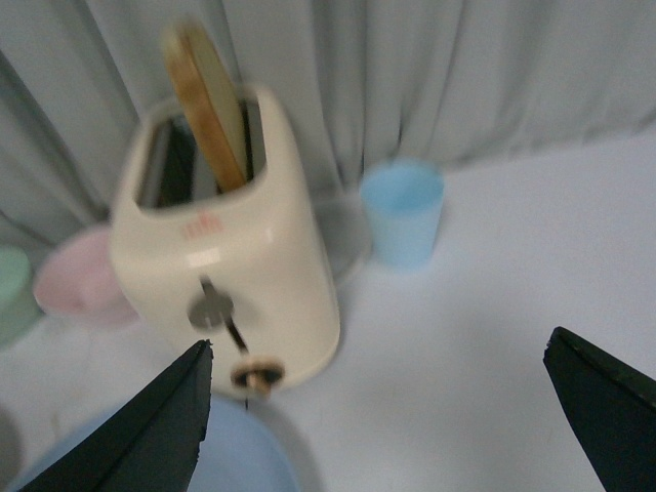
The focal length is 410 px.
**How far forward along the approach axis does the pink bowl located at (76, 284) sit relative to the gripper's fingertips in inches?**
about 11.4 inches

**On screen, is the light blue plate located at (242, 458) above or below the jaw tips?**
below

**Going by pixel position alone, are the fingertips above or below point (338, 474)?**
above

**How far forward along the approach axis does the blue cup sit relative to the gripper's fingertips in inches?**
about 13.2 inches

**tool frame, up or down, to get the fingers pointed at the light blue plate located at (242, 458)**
down

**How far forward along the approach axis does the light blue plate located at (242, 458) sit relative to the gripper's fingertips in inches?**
about 4.5 inches

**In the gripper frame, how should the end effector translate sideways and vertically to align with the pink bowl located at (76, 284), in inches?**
11.2 inches left, 7.3 inches down

